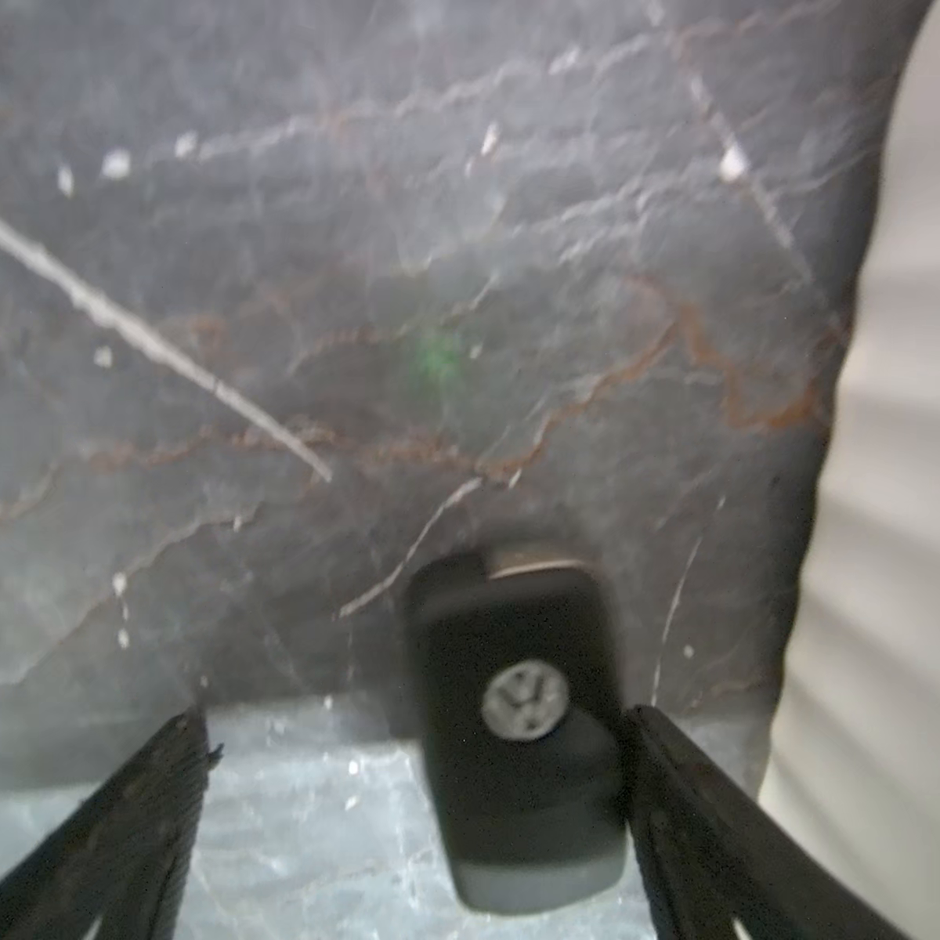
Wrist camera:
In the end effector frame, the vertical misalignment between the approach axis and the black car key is 0.013 m up.
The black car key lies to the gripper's right.
